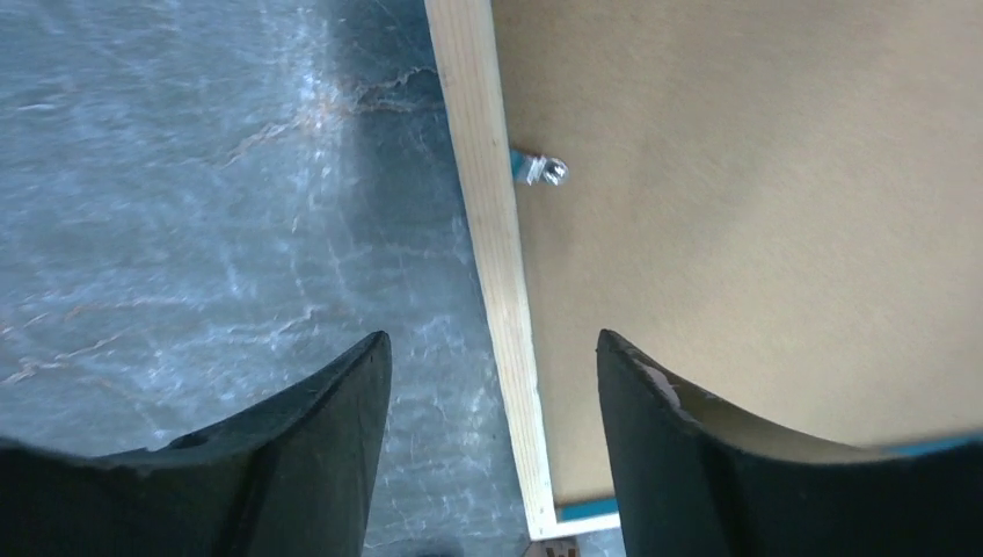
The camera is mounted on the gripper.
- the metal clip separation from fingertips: 5.3 cm
